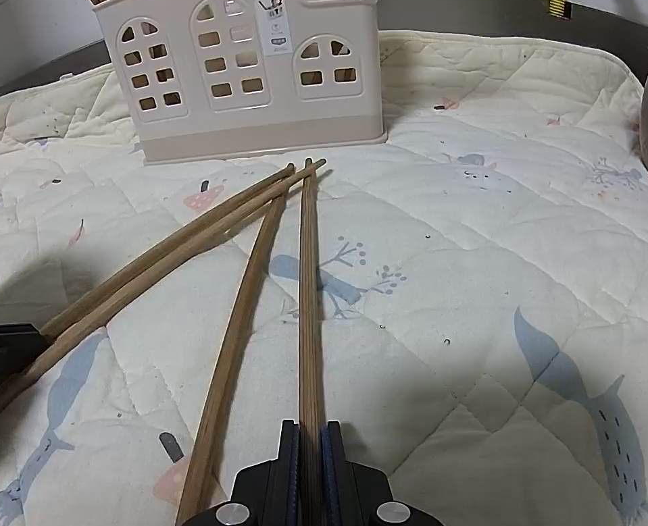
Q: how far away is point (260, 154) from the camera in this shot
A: Depth: 28.9 cm.
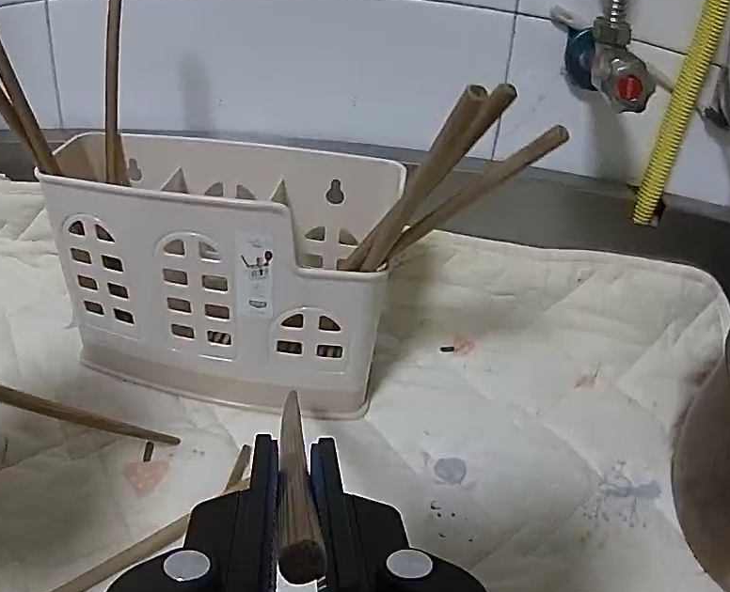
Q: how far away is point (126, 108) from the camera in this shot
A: Depth: 39.3 cm.
